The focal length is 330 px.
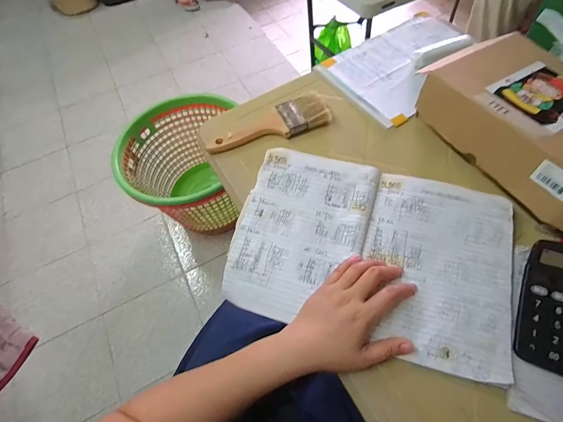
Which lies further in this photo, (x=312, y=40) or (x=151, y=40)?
(x=151, y=40)

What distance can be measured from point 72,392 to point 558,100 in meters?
1.376

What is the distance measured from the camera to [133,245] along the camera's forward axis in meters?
1.299

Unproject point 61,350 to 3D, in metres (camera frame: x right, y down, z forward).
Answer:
(-0.711, 0.454, 1.118)

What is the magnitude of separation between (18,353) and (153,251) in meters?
0.505

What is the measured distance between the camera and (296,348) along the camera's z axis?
364 mm

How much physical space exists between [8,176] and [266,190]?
1519 mm

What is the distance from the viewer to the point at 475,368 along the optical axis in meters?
0.347

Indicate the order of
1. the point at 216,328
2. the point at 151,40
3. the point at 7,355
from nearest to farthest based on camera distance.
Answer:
the point at 216,328 → the point at 7,355 → the point at 151,40

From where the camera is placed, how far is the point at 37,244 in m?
1.319

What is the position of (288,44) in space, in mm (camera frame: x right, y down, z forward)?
(53, -1071, 2106)

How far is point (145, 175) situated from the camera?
4.138 feet

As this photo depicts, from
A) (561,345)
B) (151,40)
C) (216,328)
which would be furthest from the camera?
(151,40)

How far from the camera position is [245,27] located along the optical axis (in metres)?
1.961

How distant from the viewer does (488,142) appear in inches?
17.42

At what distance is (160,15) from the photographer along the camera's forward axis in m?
2.146

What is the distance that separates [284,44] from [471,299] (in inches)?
82.97

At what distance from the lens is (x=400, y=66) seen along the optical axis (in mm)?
621

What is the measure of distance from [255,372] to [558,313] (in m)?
0.348

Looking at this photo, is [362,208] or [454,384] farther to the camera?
[362,208]

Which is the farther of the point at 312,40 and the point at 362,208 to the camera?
the point at 312,40

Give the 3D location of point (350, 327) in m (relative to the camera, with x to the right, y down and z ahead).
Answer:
(0.077, 0.131, 0.361)

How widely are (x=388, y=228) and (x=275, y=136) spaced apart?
0.249 m
